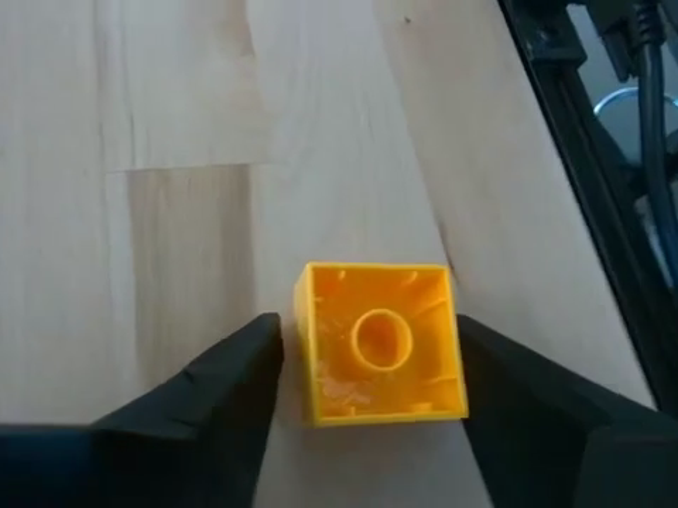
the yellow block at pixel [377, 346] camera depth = 3.8 inches
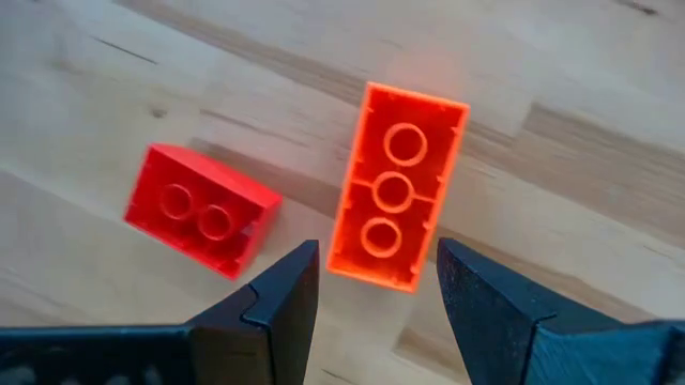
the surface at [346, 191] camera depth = 4.4 inches
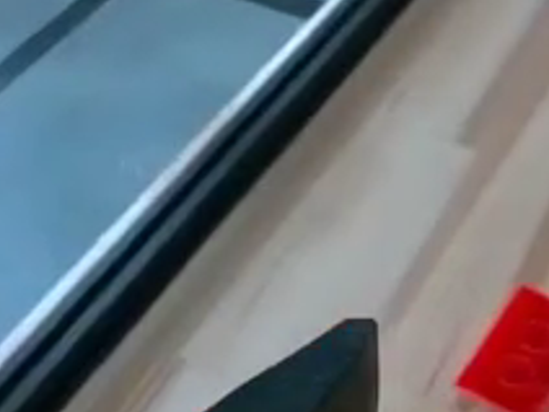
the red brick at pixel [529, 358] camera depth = 11.1 inches
